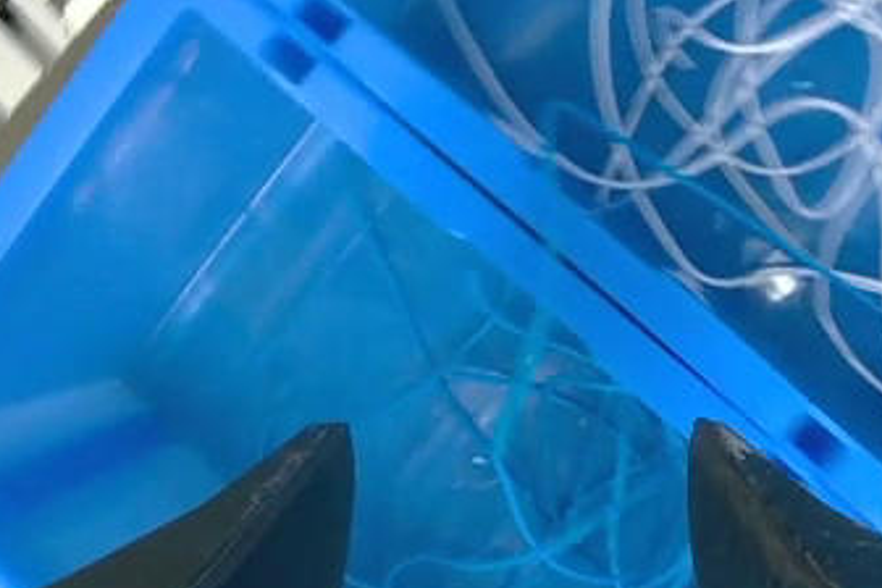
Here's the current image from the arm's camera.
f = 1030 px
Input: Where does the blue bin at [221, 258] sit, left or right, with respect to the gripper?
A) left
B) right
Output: A)
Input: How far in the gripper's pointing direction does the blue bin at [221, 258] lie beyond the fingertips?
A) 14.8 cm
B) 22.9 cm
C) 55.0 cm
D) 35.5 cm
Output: A)
